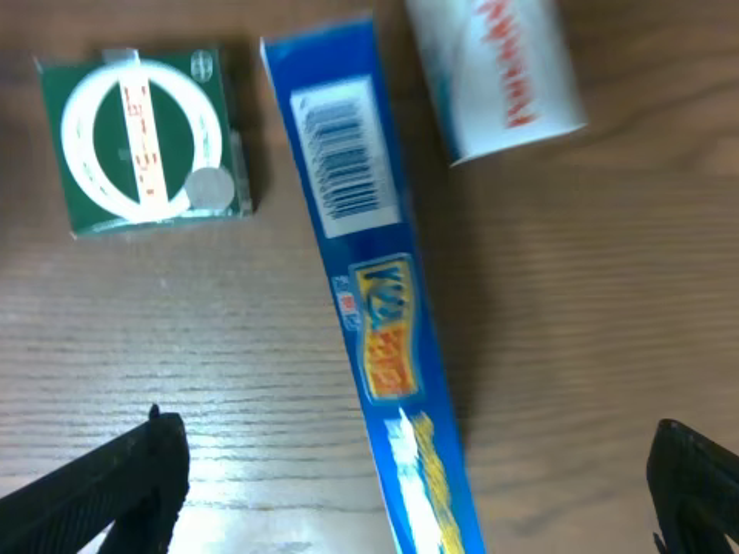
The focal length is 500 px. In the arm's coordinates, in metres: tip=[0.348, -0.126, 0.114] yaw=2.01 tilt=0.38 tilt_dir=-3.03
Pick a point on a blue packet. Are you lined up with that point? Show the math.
Blue packet: pixel (324, 63)
Where the gripper would land: (403, 412)
Error right in the picture ≈ -0.019 m
Error up in the picture ≈ 0.083 m
Picture right, in the arm's axes = (cos(yaw), sin(yaw)) = (cos(2.01), sin(2.01)) = (-0.425, 0.905)
Picture up, in the arm's axes = (-sin(yaw), cos(yaw)) = (-0.905, -0.425)
Move = error right × picture right + error up × picture up = -0.019 × (-0.425, 0.905) + 0.083 × (-0.905, -0.425) = (-0.067, -0.052) m
New position = tip + move = (0.348, -0.126) + (-0.067, -0.052) = (0.281, -0.178) m
Length of the move = √((-0.067)² + (-0.052)²) = 0.085 m
Lined up (within 0.02 m)? 0.085 ≥ 0.02, so no
